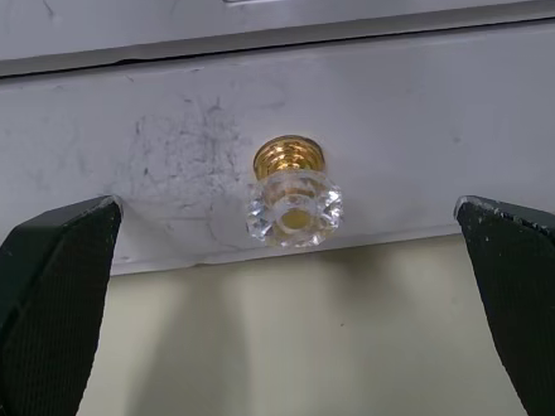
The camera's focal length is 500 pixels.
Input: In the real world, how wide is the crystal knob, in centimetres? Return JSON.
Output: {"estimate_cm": 1.6}
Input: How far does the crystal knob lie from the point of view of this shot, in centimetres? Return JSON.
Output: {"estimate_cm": 8.4}
